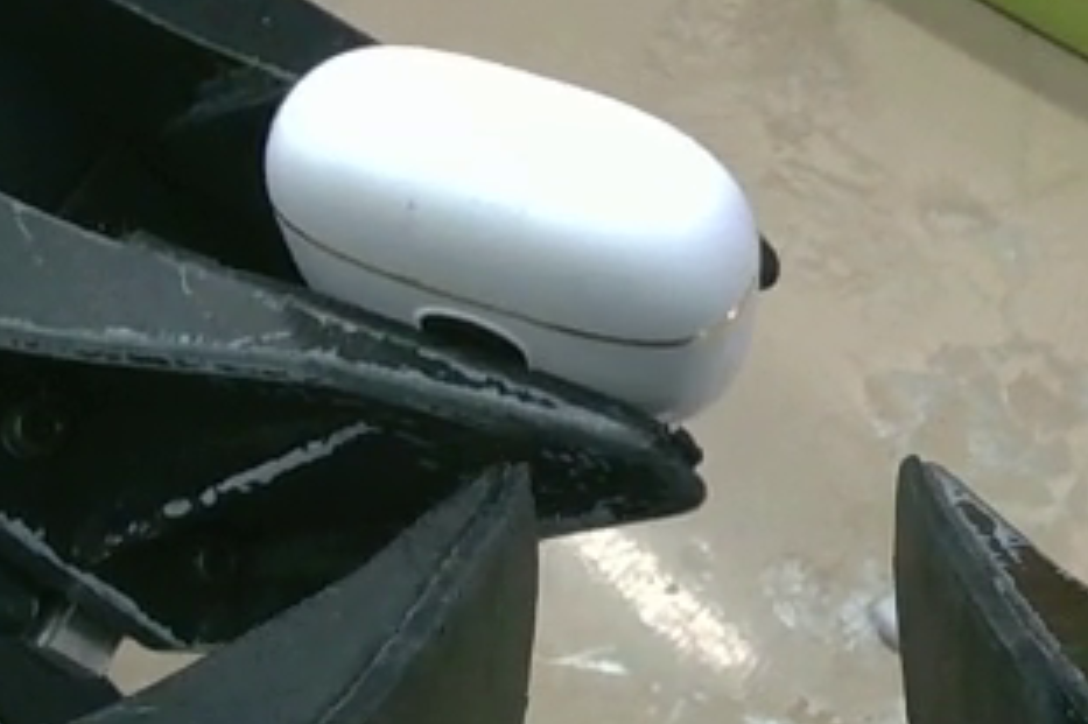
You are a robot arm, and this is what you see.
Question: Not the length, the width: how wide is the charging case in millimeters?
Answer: 30 millimeters.

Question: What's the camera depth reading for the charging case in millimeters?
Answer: 134 millimeters.

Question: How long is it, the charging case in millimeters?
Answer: 51 millimeters.

